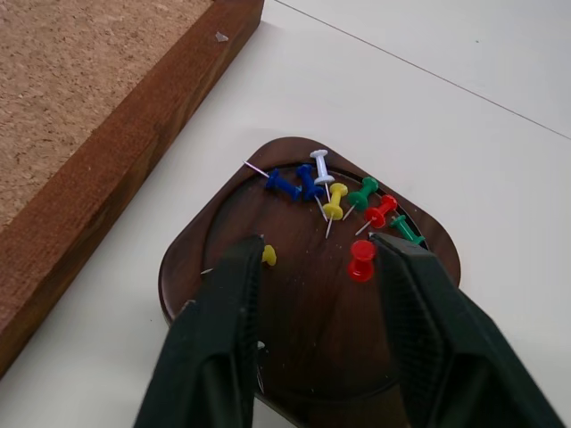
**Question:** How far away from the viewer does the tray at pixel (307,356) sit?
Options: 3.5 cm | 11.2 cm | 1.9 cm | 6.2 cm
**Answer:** 11.2 cm

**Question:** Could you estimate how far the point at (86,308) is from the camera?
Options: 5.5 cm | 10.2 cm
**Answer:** 10.2 cm

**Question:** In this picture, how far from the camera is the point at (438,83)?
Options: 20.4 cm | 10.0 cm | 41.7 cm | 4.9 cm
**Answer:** 20.4 cm

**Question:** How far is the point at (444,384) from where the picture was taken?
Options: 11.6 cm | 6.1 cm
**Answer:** 6.1 cm

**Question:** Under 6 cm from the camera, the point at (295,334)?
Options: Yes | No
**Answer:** No

